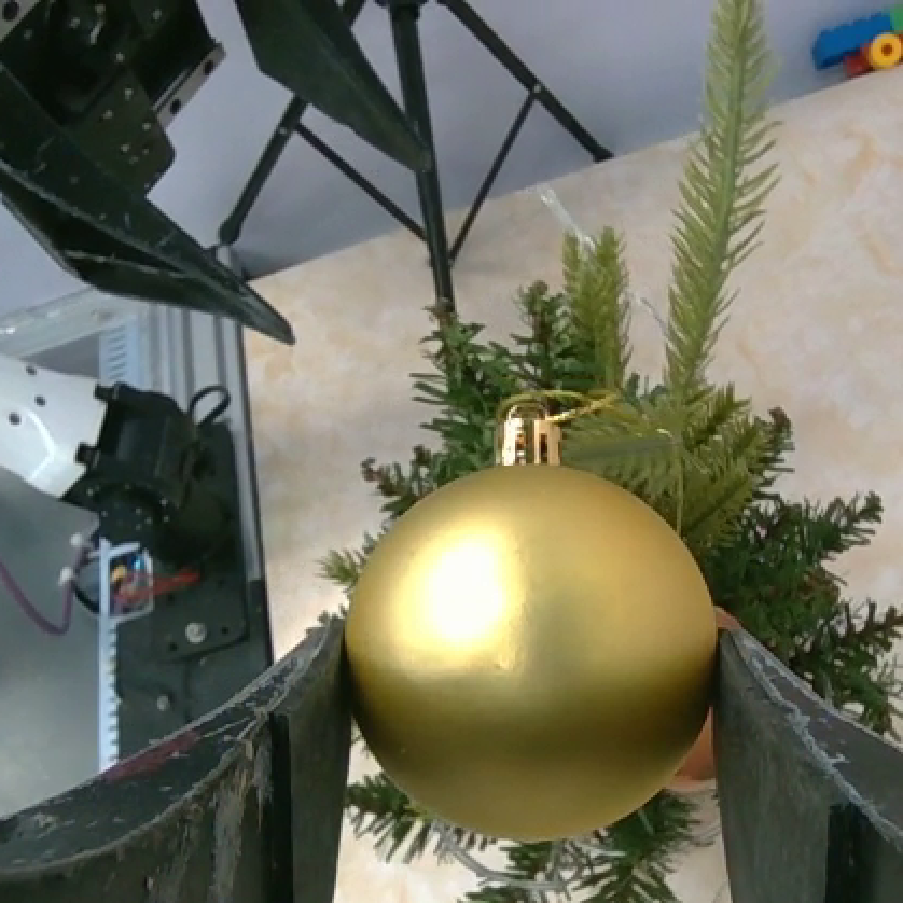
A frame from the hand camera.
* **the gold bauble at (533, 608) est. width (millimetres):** 53
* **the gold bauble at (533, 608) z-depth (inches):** 5
